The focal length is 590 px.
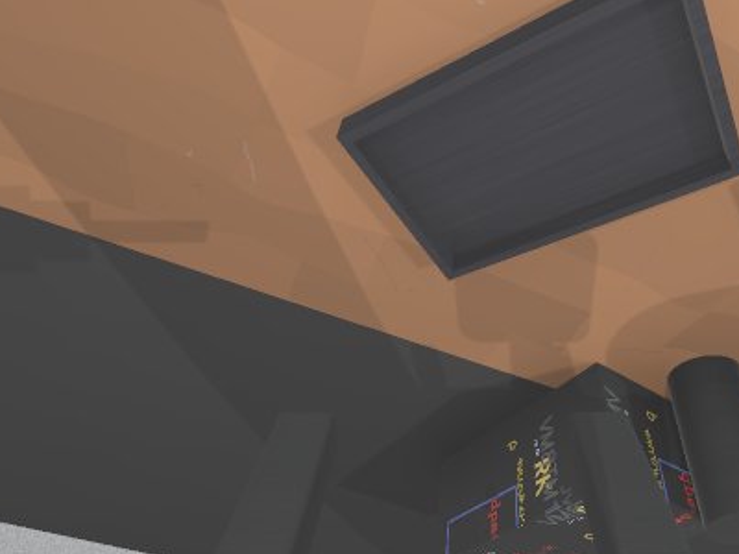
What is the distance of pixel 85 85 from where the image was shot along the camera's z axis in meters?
0.190

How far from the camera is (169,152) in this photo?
20.3 centimetres

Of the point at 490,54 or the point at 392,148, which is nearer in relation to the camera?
the point at 490,54

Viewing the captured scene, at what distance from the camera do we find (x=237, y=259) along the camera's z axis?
0.235 m

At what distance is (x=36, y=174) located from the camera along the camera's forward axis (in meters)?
0.219

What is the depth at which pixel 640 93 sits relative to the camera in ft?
0.514

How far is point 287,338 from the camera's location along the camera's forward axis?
0.878 feet

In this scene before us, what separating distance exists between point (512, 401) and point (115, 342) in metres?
0.186

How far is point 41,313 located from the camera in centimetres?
27.8

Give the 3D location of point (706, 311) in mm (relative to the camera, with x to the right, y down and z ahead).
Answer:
(134, 14, 217)

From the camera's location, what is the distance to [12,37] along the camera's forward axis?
18.3cm

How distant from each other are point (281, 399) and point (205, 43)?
18.3 centimetres

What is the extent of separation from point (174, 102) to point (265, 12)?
44 millimetres

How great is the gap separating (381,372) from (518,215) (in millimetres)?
114

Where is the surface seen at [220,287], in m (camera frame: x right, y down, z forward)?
(-0.058, 0.004, 0.249)

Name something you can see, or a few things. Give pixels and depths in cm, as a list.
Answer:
- box [534,492]: 24.7 cm
- cylinder [728,453]: 20.5 cm
- tray [557,122]: 16.8 cm
